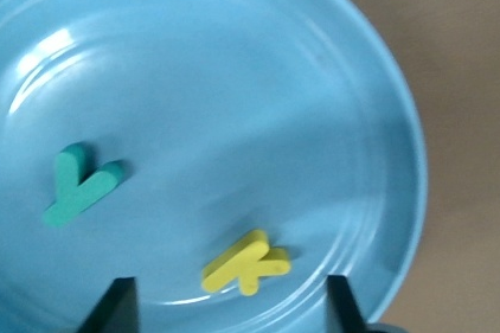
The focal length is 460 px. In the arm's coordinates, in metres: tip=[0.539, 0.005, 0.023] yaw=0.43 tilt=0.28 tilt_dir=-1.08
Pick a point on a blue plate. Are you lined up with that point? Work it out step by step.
Blue plate: at (174, 45)
Going straight down, the gripper lands at: (233, 261)
Error right in the picture ≈ -0.017 m
Error up in the picture ≈ 0.085 m
Picture right, in the arm's axes = (cos(yaw), sin(yaw)) = (cos(0.43), sin(0.43)) = (0.909, 0.417)
Picture up, in the arm's axes = (-sin(yaw), cos(yaw)) = (-0.417, 0.909)
Move = error right × picture right + error up × picture up = -0.017 × (0.909, 0.417) + 0.085 × (-0.417, 0.909) = (-0.051, 0.070) m
New position = tip + move = (0.539, 0.005) + (-0.051, 0.070) = (0.488, 0.075) m
Distance to move = √((-0.051)² + 0.070²) = 0.087 m
Lined up (within 0.02 m)? 0.087 ≥ 0.02, so no
